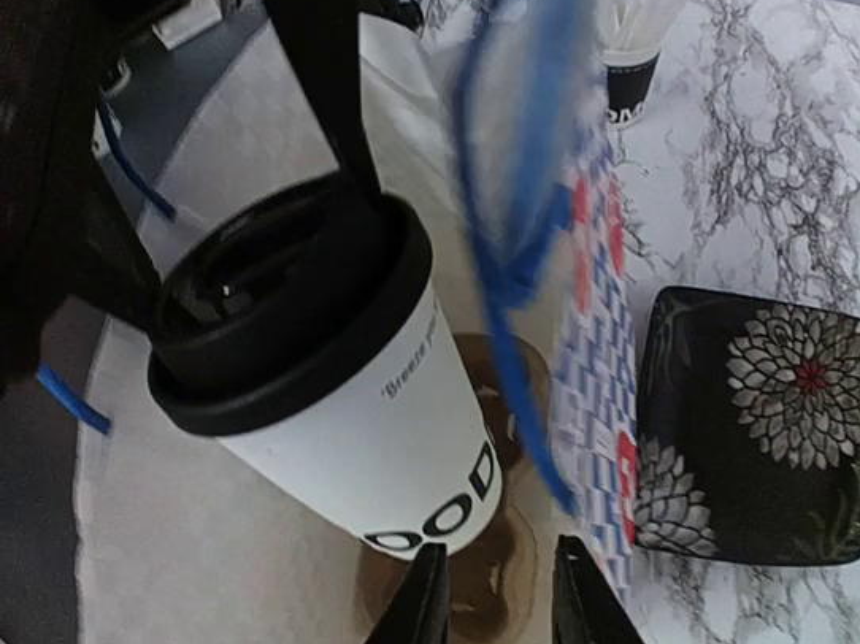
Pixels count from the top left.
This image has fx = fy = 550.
Q: Break down the path from the hand to the cup seen at 629,67 into its three gripper-frame parts.
A: 10.7 cm to the right / 7.1 cm up / 37.4 cm forward
Q: How far apart are the fingertips and the black floral plate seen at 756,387?
A: 34.0 cm
